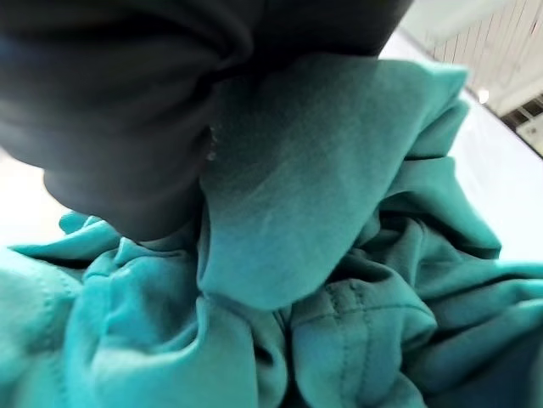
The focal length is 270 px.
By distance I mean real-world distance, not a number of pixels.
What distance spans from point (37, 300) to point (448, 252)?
0.439 ft

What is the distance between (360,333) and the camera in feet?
0.225

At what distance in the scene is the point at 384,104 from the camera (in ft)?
0.234

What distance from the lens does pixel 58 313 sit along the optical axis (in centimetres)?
8.0

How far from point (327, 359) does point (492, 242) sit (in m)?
0.076

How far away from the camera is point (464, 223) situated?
90mm

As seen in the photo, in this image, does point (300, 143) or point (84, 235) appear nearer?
point (300, 143)

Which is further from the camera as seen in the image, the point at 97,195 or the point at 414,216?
the point at 414,216

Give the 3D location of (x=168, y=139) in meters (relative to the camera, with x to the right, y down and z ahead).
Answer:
(-0.020, -0.018, 0.061)

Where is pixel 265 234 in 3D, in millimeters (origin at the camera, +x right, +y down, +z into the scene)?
(2, 4, 69)

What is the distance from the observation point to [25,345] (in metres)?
0.077

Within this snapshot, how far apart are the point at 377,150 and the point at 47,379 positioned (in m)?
0.111

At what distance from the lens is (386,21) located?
0.065 m

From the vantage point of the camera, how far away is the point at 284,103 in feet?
0.242

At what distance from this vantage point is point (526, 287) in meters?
0.080

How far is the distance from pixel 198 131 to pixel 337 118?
37 millimetres

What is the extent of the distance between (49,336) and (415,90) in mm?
124

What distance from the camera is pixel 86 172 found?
64 millimetres

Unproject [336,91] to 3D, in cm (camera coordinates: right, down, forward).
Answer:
(2.1, -3.4, 7.2)

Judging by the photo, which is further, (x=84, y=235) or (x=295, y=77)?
(x=84, y=235)
